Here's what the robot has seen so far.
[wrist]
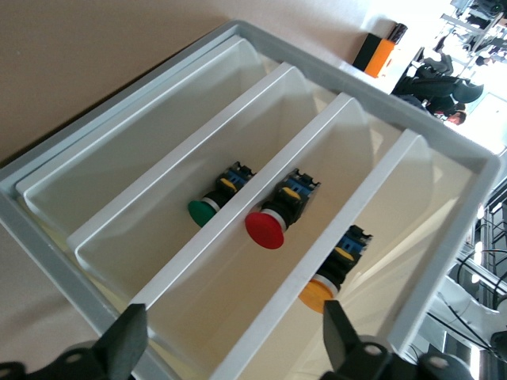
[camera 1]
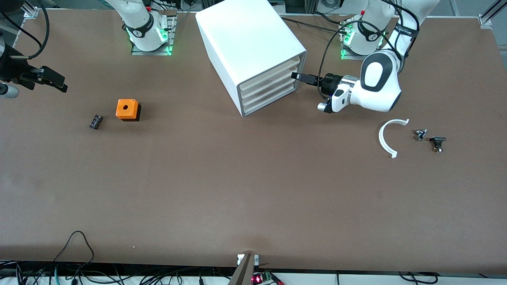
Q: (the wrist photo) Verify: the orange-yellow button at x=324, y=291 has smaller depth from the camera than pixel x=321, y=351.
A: Yes.
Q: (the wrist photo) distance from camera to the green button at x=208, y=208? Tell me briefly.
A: Roughly 9.8 inches from the viewpoint.
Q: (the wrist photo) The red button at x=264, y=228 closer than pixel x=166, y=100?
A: Yes.
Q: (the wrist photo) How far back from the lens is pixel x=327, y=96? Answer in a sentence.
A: It's 11.3 inches away.
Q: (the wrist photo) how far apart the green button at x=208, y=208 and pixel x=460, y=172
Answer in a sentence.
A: I'd say 8.1 inches.
